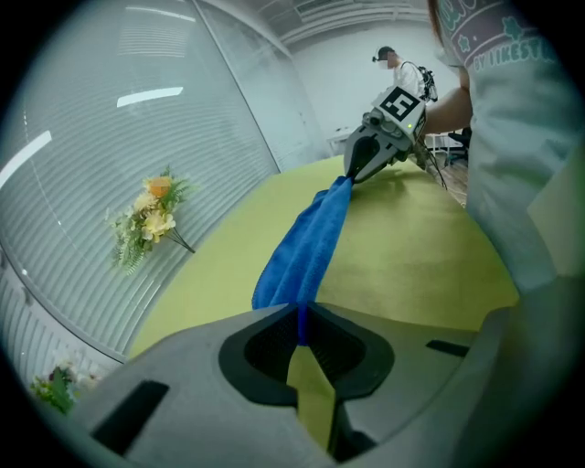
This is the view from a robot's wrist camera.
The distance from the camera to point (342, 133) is 1.93 m.
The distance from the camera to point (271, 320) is 0.08 m.
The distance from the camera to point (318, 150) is 1.76 m.
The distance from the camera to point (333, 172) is 0.42 m.
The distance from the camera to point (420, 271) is 0.11 m.
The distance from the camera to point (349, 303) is 0.12 m.
